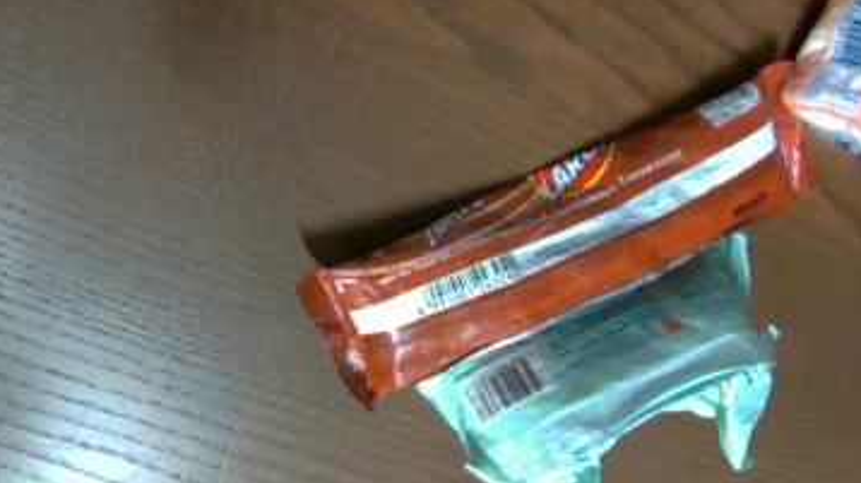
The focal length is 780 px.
Along its longest axis, the orange-red bar wrapper at (648, 195) measures 17.0 cm.
To grasp the orange-red bar wrapper at (648, 195), the gripper must open about 4.4 cm.
By my estimate, the orange-red bar wrapper at (648, 195) is 24.5 cm from the camera.
The camera sees the packet at (657, 352) at a depth of 24.6 cm.
